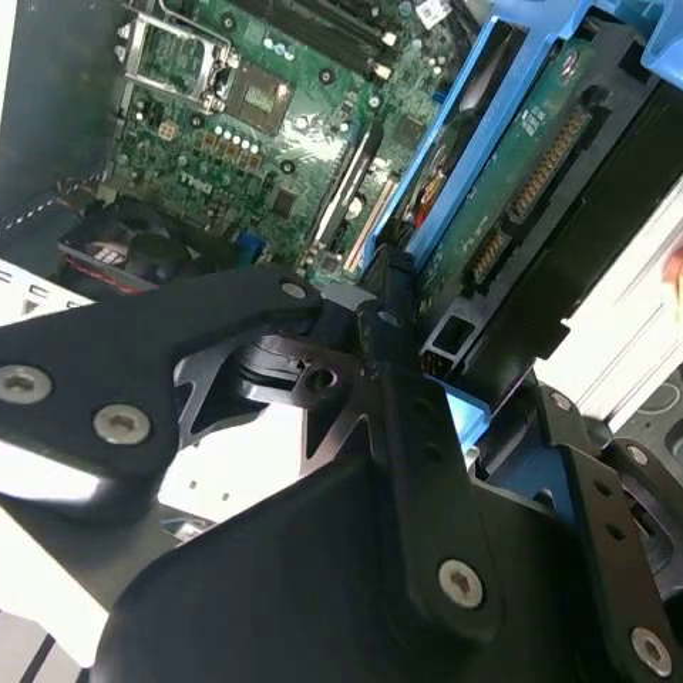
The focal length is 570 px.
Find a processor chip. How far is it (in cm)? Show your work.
Position in the image: (259, 96)
Endpoints: (234, 86), (285, 111)
Apparent size = sqrt((285 - 234)**2 + (111 - 86)**2) = 57 px
Real size ~ 4.0 cm
Depth = focal length * real size / apparent size = 570 * 4.0 / 57 = 40.0 cm
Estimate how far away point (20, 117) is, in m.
0.310
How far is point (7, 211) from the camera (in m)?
0.338
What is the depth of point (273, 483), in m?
0.660
